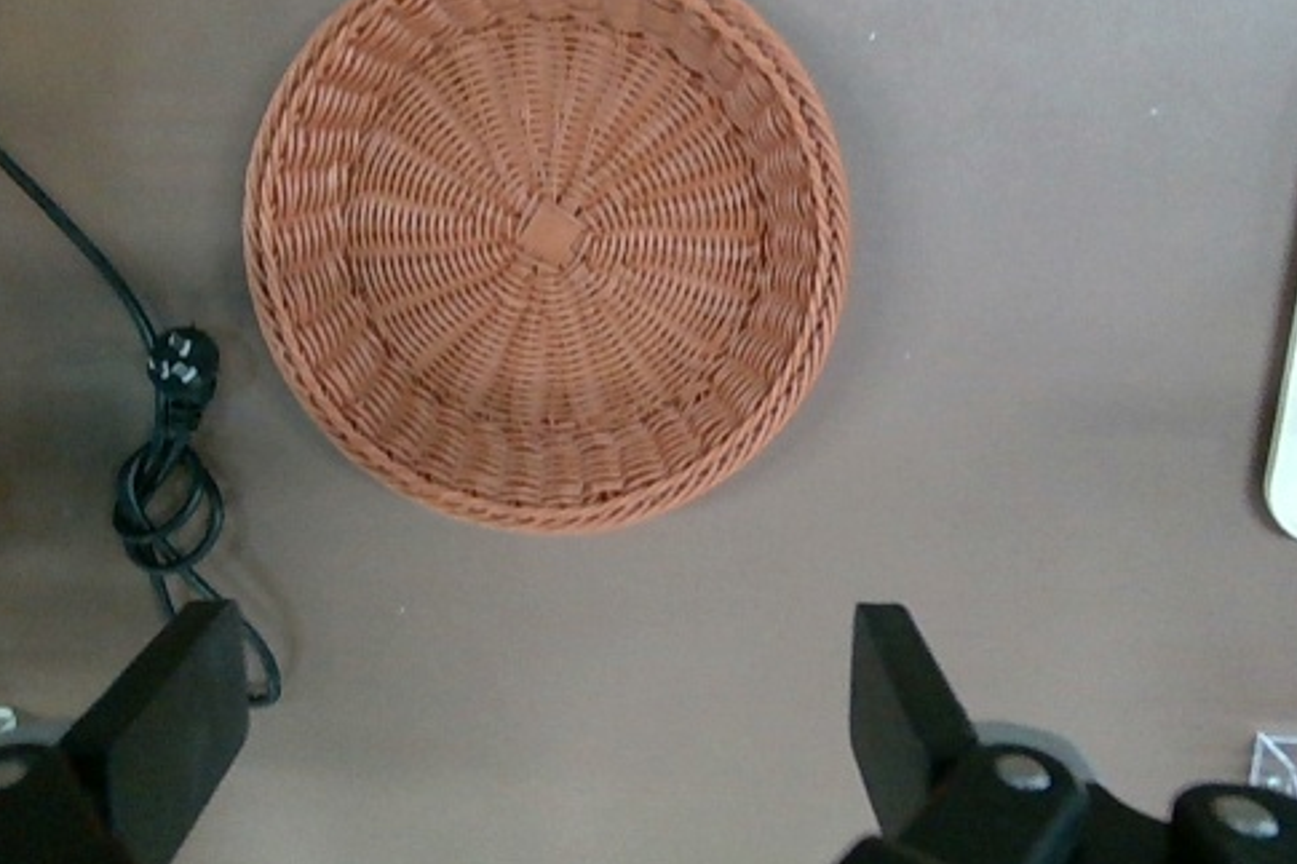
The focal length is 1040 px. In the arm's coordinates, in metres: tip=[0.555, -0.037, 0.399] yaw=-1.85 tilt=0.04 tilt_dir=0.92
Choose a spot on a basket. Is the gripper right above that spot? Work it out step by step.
Basket: at (546, 226)
Going straight down, the gripper lands at: (635, 277)
Gap right in the picture ≈ -0.045 m
Gap up in the picture ≈ 0.028 m
Picture right, in the arm's axes = (cos(yaw), sin(yaw)) = (cos(-1.85), sin(-1.85)) = (-0.276, -0.961)
Picture up, in the arm's axes = (-sin(yaw), cos(yaw)) = (0.961, -0.276)
Move = gap right * picture right + gap up * picture up = -0.045 * (-0.276, -0.961) + 0.028 * (0.961, -0.276) = (0.039, 0.036) m
Goal = tip + move = (0.555, -0.037) + (0.039, 0.036) = (0.594, -0.001) m
Distance to move = sqrt(0.039^2 + 0.036^2) = 0.053 m
Lined up (within 0.02 m)? 0.053 >= 0.02, so no
